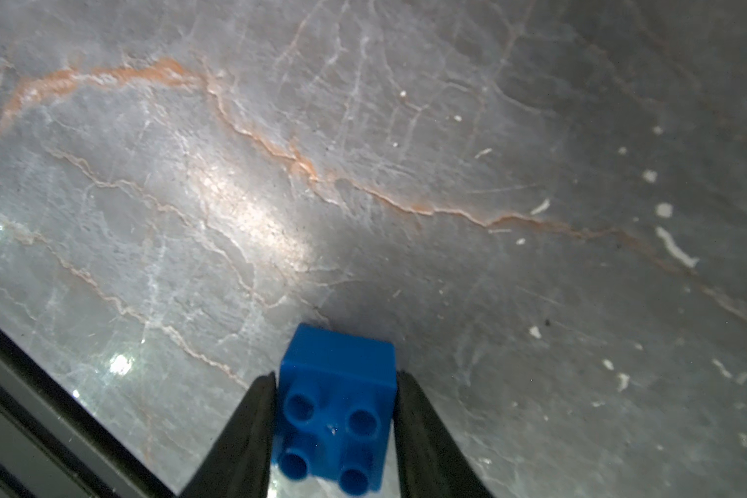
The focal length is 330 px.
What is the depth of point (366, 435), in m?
0.08
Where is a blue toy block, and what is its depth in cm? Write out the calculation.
Position in the image: (336, 371)
Edges: (278, 401), (390, 420)
Span in pixels = √((390 - 278)² + (420 - 401)²) = 114 px
Real span ≈ 2.9 cm
Depth = focal length × real span / span in pixels = 330 × 2.9 / 114 = 8.4 cm
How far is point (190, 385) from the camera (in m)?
0.12
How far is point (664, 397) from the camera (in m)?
0.10
